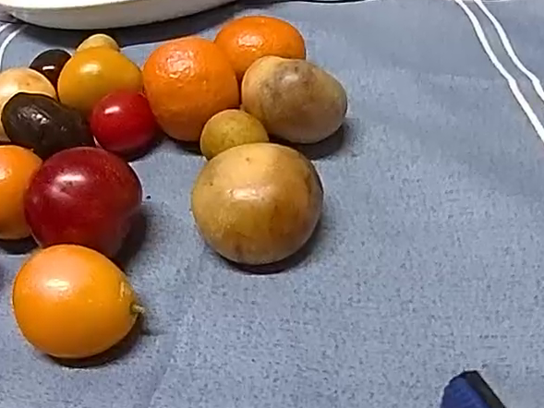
(1) To grab the orange fruit seen at (x=74, y=301) from the side while staying clear of the brown fruit seen at (x=257, y=202), approach from its right or left side, camera's view?
Solution: left
(2) If I want to set a napkin beside the brown fruit seen at (x=257, y=202) on the side facing the orange fruit seen at (x=74, y=301), which side of the brown fruit seen at (x=257, y=202) is that in the image, right or left?
Solution: left
